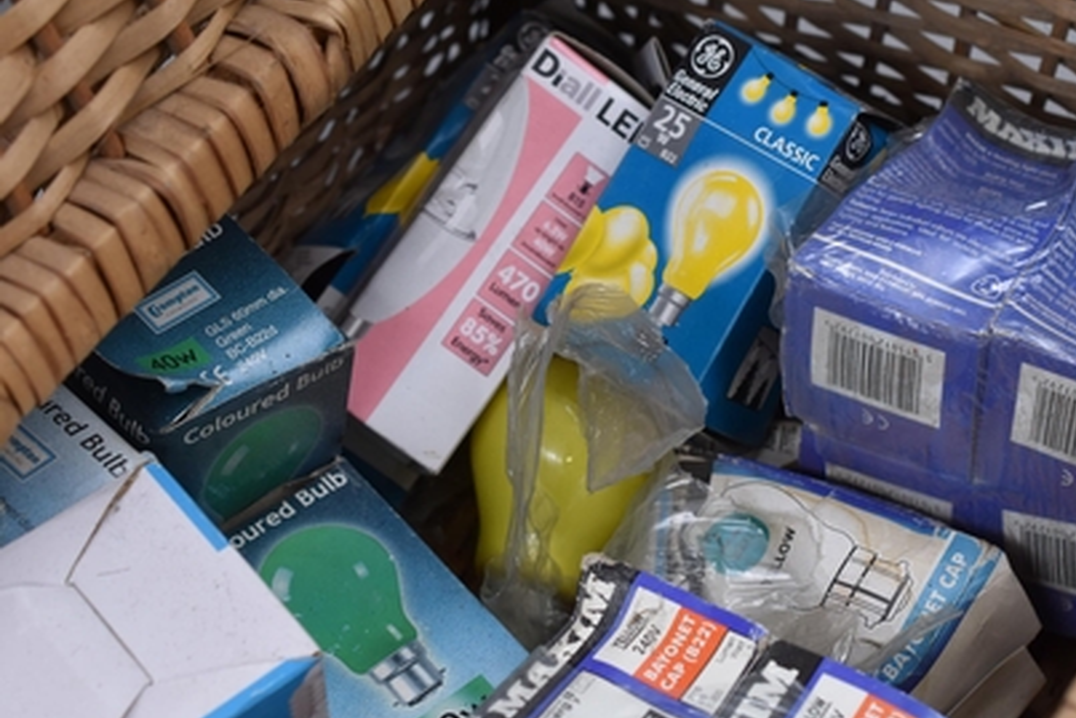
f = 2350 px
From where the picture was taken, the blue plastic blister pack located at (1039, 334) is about 55 cm away.
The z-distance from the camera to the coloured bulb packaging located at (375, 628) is 57 cm.
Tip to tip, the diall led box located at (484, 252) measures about 12 cm.
